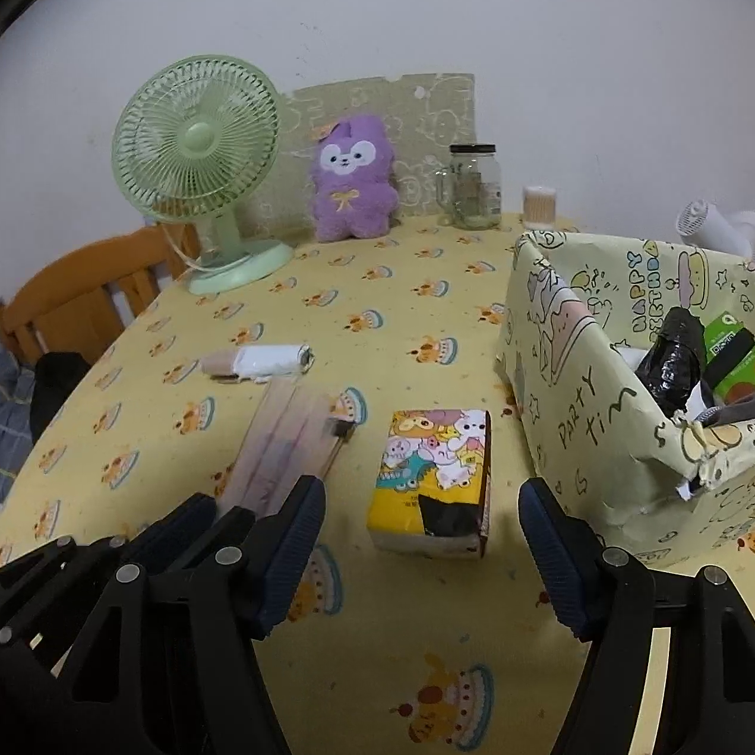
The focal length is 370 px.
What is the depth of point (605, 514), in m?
0.093
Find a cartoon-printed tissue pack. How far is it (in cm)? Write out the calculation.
Pixel: (433, 476)
Opposite edges: (376, 480), (488, 483)
Apparent size = sqrt((488 - 376)^2 + (483 - 480)^2) = 112 px
Physical size: about 4.9 cm
Distance = focal length * physical size / apparent size = 370 * 4.9 / 112 = 16.2 cm
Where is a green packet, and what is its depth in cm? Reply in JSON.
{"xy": [736, 363], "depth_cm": 16.9}
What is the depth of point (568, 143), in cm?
53.0
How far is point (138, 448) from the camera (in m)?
0.210
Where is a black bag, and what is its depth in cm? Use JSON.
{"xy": [671, 363], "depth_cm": 12.7}
